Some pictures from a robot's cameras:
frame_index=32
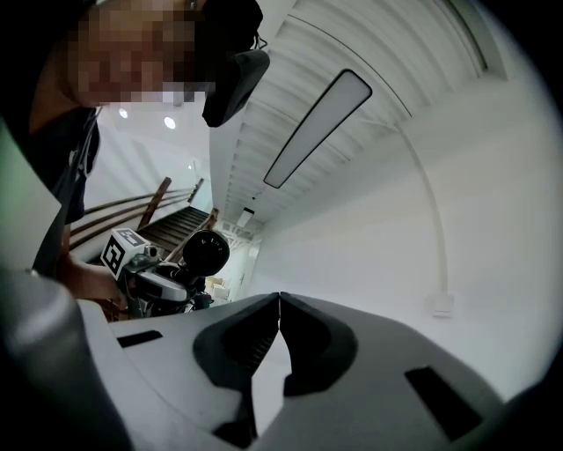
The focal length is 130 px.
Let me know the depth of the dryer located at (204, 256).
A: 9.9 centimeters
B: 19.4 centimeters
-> B: 19.4 centimeters
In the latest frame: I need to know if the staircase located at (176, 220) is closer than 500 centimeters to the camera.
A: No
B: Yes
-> B: Yes
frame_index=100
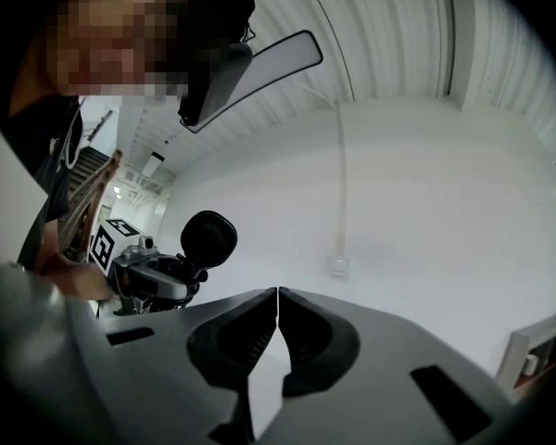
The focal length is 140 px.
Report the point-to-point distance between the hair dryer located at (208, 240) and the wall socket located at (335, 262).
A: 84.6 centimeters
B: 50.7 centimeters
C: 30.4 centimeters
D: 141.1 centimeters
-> B: 50.7 centimeters
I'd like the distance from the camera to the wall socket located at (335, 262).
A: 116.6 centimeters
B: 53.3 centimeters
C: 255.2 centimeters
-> B: 53.3 centimeters
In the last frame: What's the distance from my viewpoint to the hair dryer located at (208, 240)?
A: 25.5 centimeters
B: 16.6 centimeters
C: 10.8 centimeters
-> B: 16.6 centimeters
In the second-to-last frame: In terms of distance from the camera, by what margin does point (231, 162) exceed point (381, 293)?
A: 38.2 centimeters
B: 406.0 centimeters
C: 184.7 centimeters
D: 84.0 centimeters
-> D: 84.0 centimeters
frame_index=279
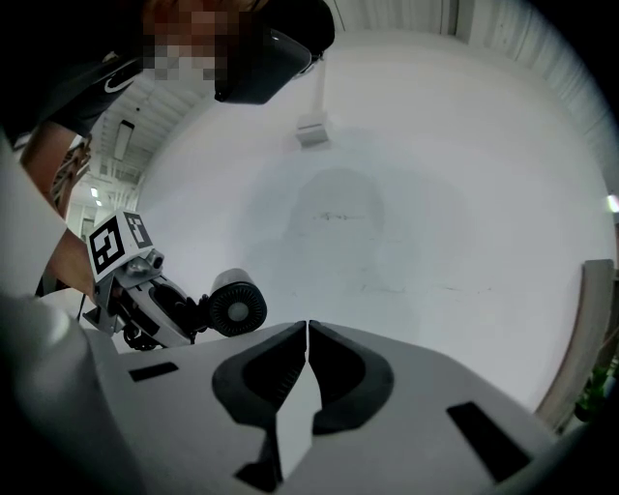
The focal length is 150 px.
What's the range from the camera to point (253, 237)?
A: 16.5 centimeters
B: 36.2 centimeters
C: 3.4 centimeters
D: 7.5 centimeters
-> B: 36.2 centimeters
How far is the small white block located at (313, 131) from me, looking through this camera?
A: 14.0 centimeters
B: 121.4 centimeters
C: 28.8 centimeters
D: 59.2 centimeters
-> C: 28.8 centimeters
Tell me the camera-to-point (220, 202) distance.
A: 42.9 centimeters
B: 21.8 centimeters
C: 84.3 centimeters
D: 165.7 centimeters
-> A: 42.9 centimeters
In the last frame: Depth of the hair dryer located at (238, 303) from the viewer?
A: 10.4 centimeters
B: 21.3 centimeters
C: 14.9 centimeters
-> C: 14.9 centimeters
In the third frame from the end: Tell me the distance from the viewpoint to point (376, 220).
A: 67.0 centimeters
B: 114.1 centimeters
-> A: 67.0 centimeters
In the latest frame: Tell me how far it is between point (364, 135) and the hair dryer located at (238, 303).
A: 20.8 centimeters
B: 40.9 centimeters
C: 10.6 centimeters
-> B: 40.9 centimeters
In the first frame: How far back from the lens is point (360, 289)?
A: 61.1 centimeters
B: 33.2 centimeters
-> A: 61.1 centimeters
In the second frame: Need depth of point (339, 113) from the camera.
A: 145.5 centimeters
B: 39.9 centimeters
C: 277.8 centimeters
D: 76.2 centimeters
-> D: 76.2 centimeters
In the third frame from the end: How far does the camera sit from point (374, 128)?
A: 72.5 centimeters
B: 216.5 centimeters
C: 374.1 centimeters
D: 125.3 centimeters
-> A: 72.5 centimeters
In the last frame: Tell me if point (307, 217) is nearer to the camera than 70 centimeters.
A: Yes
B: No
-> A: Yes
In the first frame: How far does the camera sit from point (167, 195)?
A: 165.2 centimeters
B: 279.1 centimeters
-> B: 279.1 centimeters
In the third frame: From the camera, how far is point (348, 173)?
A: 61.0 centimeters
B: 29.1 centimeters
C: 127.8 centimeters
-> B: 29.1 centimeters
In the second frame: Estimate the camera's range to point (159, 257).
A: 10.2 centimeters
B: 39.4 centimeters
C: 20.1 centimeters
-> C: 20.1 centimeters
